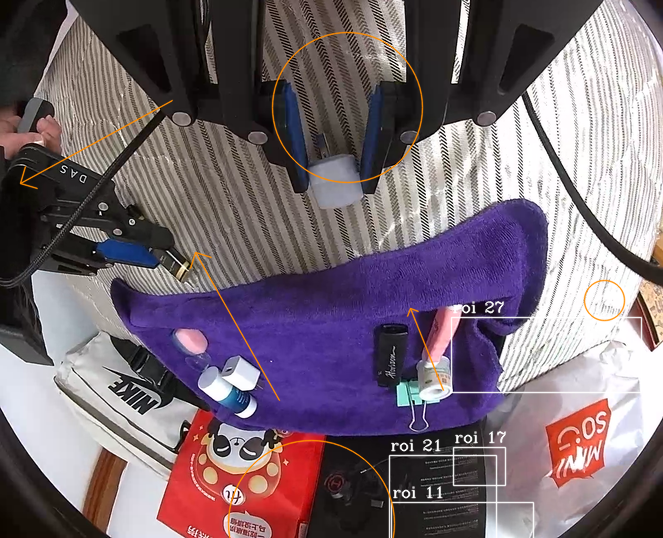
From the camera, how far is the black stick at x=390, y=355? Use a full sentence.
The depth of the black stick at x=390, y=355 is 17.8 centimetres.
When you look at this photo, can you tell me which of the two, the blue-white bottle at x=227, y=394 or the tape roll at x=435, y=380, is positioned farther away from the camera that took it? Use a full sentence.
Ranking the blue-white bottle at x=227, y=394 and the tape roll at x=435, y=380 by depth, the farther comes out as the blue-white bottle.
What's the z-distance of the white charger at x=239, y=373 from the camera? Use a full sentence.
Looking through the camera, the white charger at x=239, y=373 is about 21.5 centimetres away.
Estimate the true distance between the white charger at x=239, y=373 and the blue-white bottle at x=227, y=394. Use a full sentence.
The distance from the white charger at x=239, y=373 to the blue-white bottle at x=227, y=394 is 6.4 centimetres.
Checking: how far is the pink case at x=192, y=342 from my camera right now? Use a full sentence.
Along the camera's viewing axis, the pink case at x=192, y=342 is 20.9 centimetres out.
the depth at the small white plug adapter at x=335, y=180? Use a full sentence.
The photo places the small white plug adapter at x=335, y=180 at a depth of 10.9 centimetres.
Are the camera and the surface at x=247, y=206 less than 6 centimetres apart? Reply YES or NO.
NO.
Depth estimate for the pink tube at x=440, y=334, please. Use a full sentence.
The range from the camera to the pink tube at x=440, y=334 is 14.5 centimetres.
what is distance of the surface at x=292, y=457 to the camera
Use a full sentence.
The z-distance from the camera to the surface at x=292, y=457 is 24.5 centimetres.
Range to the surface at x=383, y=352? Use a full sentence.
The surface at x=383, y=352 has a depth from the camera of 17.8 centimetres.
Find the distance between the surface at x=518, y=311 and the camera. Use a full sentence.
From the lens, the surface at x=518, y=311 is about 11.2 centimetres away.
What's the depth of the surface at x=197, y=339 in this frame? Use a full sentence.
The photo places the surface at x=197, y=339 at a depth of 21.3 centimetres.
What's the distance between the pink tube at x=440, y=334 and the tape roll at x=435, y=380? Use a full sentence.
The straight-line distance between the pink tube at x=440, y=334 and the tape roll at x=435, y=380 is 5.5 centimetres.
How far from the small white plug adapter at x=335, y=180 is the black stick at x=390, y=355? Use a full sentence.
Going straight from the black stick at x=390, y=355 to the small white plug adapter at x=335, y=180 covers 13.6 centimetres.
